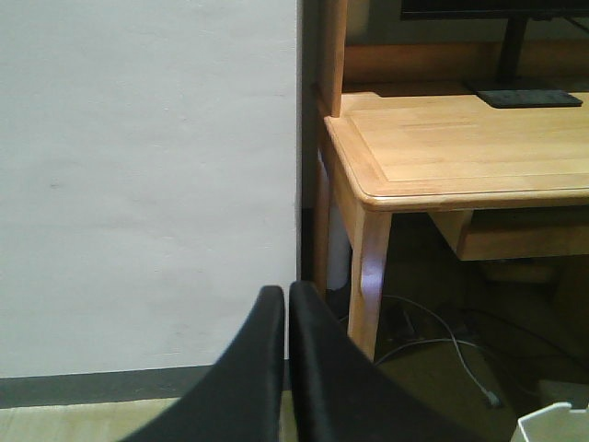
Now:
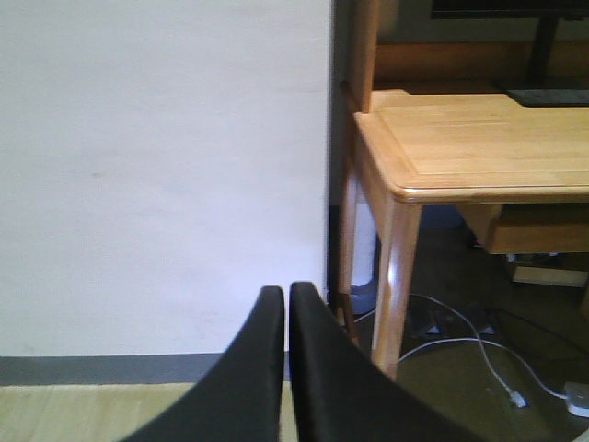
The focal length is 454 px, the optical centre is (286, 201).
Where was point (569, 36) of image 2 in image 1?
[536, 36]
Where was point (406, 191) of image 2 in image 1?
[375, 199]
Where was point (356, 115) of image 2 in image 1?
[326, 119]
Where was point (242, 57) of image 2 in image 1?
[205, 60]
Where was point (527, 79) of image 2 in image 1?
[496, 80]
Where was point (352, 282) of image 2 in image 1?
[328, 286]
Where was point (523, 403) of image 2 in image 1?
[498, 403]
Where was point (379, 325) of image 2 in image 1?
[353, 335]
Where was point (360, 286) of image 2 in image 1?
[335, 291]
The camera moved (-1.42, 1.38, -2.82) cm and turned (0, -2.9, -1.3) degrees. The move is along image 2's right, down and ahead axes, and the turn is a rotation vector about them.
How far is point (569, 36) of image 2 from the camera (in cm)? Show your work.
Same point in image 1: (536, 36)
Lens distortion: small
Corrected for the turn = (536, 36) rotated by (0, 2.9, 1.3) degrees = (571, 37)
Parallax in x = 571 - 569 = 2 px, too small to triangulate
Estimated depth ≈ 102.4 cm
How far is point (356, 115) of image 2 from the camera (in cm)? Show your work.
Same point in image 1: (326, 119)
Lens distortion: small
Corrected for the turn = (326, 119) rotated by (0, 2.9, 1.3) degrees = (351, 120)
Parallax in x = 351 - 356 = -5 px, too small to triangulate
Estimated depth ≈ 85.2 cm
